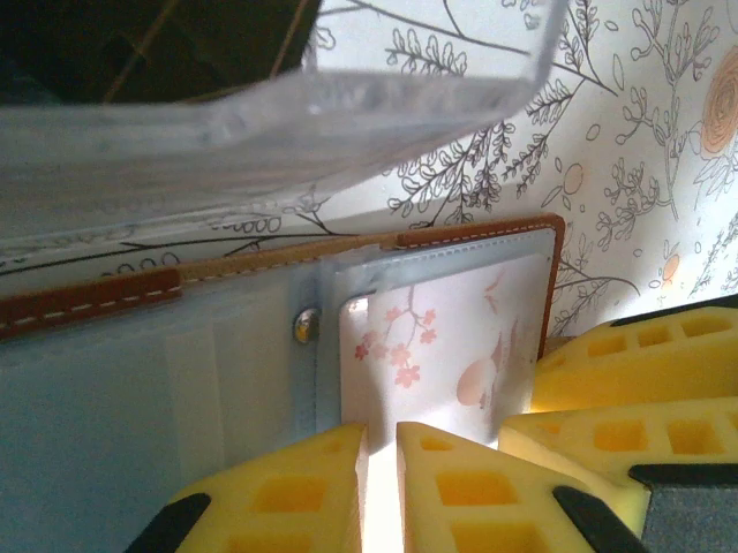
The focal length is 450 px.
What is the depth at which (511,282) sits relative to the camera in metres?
0.107

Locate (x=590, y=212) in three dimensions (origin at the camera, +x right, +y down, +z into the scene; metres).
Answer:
(0.067, -0.020, 0.137)

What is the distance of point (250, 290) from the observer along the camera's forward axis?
0.234 feet

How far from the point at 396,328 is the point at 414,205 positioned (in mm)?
26

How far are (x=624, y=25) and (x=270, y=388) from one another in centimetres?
12.7

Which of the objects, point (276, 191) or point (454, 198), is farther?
point (454, 198)

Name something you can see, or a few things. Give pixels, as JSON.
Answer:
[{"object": "clear tray", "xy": [290, 115]}]

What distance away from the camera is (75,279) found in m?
0.063

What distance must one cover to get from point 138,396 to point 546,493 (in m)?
0.059

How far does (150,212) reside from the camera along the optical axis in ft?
0.216

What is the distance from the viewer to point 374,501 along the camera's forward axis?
0.103 meters

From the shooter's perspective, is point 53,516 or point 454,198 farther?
point 454,198

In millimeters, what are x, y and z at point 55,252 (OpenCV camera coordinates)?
(-43, -3, 61)

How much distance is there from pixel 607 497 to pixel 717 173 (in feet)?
0.552

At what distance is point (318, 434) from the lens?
82 millimetres

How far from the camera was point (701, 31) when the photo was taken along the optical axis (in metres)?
0.142

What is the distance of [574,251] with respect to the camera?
0.453ft

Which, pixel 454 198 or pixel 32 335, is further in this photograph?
pixel 454 198
